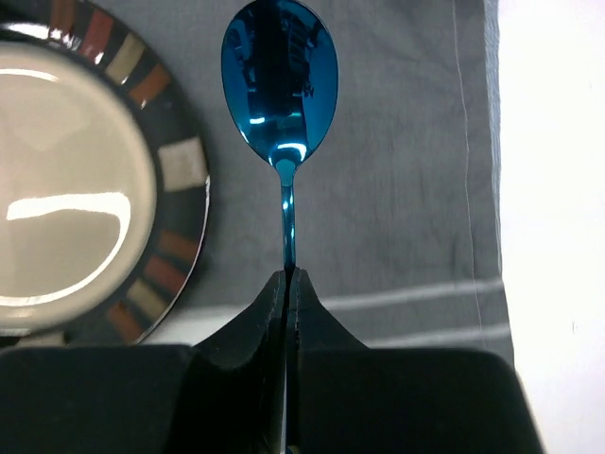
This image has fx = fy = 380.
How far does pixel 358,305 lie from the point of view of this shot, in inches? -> The depth is 9.9 inches.
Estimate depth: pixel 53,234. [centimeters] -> It's about 22.0 centimeters away.
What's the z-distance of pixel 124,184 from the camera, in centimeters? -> About 22.3 centimeters.
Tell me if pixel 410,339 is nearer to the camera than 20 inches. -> Yes
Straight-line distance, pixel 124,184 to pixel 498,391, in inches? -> Best guess: 9.1 inches.
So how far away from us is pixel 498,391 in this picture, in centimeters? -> Looks like 3.1 centimeters.
